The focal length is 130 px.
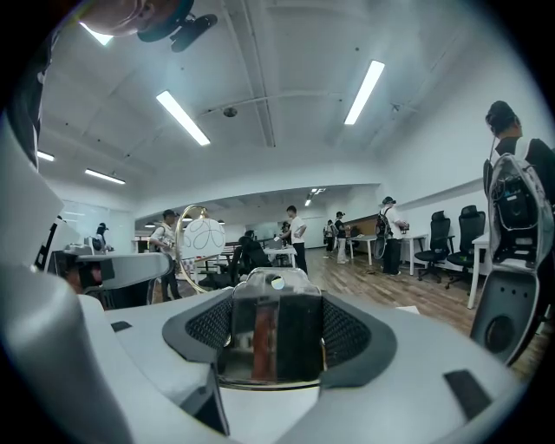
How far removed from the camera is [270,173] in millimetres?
3069

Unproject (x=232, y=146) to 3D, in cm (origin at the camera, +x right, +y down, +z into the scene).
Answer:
(-121.1, -212.4, 309.9)

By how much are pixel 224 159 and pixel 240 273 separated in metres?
2.90

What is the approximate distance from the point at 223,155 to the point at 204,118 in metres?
1.17

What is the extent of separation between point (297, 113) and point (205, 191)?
2.87 m

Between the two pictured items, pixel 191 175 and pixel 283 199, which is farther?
pixel 283 199

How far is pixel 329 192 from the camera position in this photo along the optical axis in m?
5.63

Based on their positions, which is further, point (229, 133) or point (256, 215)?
point (256, 215)

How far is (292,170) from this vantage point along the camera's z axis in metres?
3.04

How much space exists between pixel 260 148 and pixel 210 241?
11.345 feet

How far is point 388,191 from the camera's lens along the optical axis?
8.857 ft

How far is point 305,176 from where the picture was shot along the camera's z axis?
3.01m

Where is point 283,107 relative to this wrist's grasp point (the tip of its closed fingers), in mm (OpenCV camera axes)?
(110, -2311, 1909)

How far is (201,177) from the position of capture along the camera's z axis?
10.411 ft

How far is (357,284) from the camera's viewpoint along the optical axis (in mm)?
2119

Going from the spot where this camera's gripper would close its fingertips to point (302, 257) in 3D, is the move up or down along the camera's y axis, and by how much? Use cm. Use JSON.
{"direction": "down", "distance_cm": 66.0}

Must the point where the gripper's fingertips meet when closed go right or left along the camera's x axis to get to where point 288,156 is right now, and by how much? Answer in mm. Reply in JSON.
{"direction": "right", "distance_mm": 275}

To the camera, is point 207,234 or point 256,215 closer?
point 207,234

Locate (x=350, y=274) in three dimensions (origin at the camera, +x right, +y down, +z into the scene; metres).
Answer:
(1.733, 1.180, 2.751)

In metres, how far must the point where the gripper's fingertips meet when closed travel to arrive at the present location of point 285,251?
2.79

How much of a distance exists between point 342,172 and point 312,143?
1092 millimetres

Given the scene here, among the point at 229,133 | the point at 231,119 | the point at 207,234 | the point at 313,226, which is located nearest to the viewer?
the point at 207,234

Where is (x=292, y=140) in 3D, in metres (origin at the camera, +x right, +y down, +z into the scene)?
(0.389, -2.193, 3.046)

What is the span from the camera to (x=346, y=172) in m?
2.95

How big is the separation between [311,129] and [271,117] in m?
1.02

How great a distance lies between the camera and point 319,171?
9.844ft

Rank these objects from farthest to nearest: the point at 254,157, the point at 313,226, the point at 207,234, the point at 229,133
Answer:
the point at 313,226 > the point at 254,157 > the point at 229,133 > the point at 207,234
